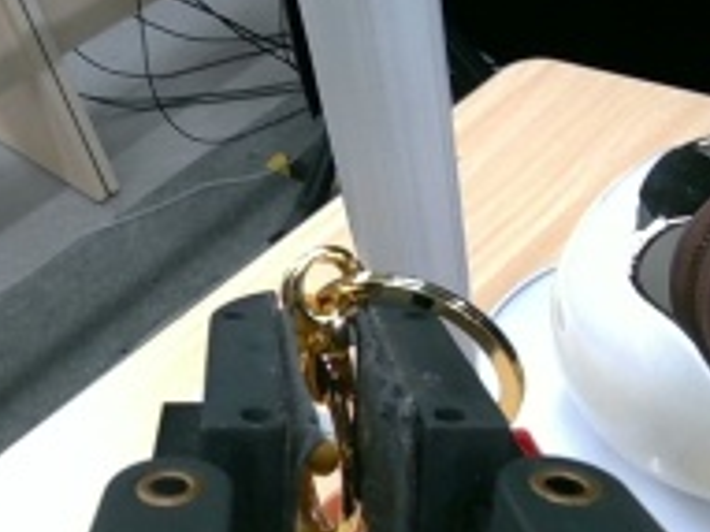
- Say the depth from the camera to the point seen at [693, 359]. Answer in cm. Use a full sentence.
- The range from the camera to the point seen at [693, 359] is 25.0 centimeters.
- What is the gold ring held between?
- The two dark gripper jaws
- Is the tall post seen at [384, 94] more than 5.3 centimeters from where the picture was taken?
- yes
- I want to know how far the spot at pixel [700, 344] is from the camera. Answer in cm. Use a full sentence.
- In camera coordinates, the spot at pixel [700, 344] has a depth of 24.9 centimeters.
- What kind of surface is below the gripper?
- It is a light wood-coloured tabletop.
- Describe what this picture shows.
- A dark gripper holds a shiny gold ring and chain near a pale upright post, with a rounded white object on the right and loose cables on the floor behind.
